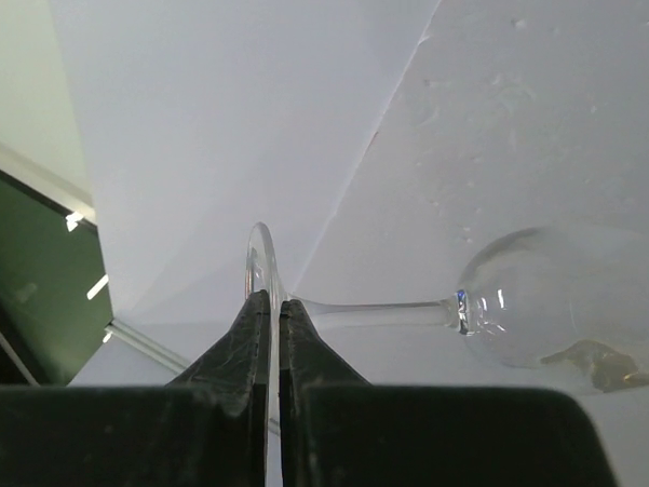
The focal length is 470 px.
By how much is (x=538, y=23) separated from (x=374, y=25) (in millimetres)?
104

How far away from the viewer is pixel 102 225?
763mm

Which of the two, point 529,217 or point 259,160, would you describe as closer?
point 529,217

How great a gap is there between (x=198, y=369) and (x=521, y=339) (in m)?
0.463

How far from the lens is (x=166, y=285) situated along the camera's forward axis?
802 mm

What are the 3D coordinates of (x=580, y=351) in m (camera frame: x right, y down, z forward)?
(0.248, 0.105, 0.472)

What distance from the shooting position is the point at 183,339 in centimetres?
94.7

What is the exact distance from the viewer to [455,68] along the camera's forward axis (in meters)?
0.329

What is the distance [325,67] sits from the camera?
14.61 inches

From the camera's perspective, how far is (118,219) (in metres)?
0.717

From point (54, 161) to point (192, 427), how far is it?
1.140 m

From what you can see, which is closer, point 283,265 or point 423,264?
point 423,264

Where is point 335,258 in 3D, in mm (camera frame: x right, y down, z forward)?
(11, 17, 542)

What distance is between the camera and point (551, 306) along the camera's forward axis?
45.0 cm

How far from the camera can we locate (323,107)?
400 millimetres

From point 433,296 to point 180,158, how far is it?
0.327m

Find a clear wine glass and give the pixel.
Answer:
(582, 314)

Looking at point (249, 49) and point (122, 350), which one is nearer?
point (249, 49)
